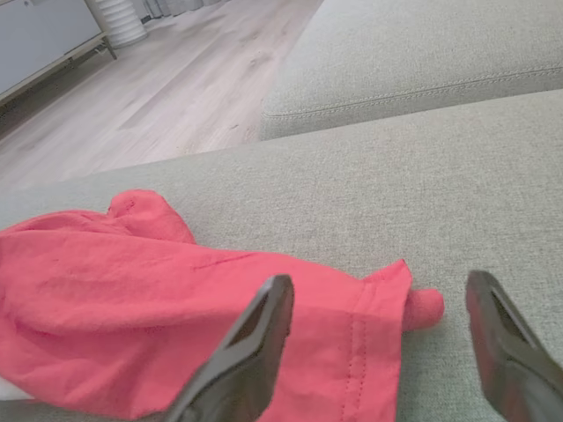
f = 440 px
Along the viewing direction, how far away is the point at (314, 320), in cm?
16.1 centimeters

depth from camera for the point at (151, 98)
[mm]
2113 millimeters

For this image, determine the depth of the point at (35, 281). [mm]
259 millimeters

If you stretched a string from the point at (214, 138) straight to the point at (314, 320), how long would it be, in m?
1.396 meters

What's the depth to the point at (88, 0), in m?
2.902 meters

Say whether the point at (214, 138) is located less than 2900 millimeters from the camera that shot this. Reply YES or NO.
YES

